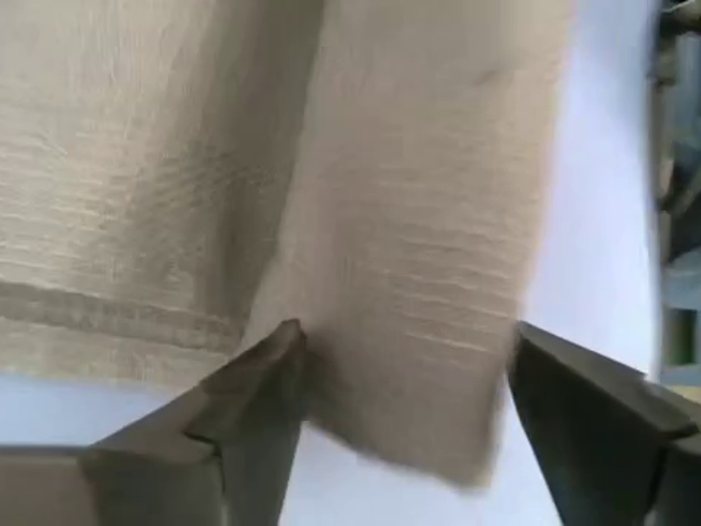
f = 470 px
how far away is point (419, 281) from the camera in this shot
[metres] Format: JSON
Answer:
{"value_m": 0.101}
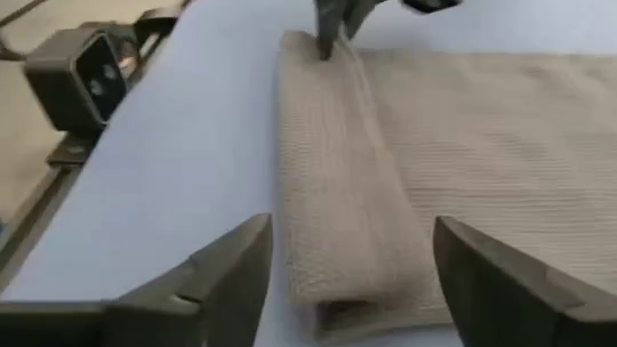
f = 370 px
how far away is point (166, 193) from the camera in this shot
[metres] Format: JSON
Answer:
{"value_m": 0.201}
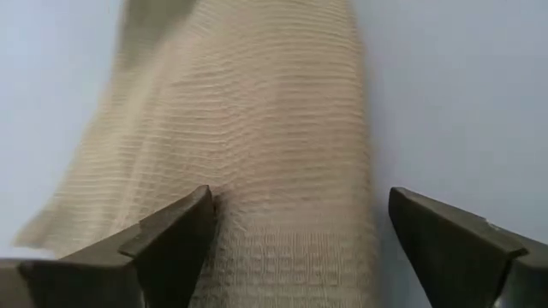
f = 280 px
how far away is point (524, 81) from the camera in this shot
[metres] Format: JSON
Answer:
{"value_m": 0.119}
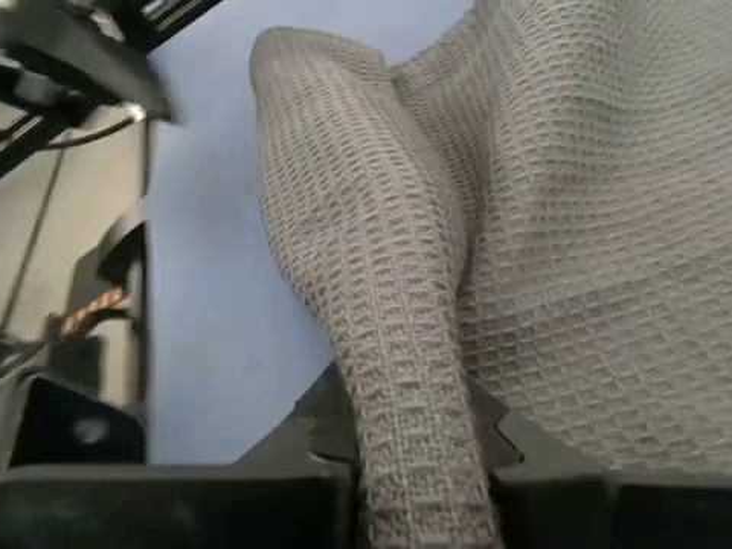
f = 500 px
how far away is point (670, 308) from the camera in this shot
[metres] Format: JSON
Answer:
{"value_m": 0.109}
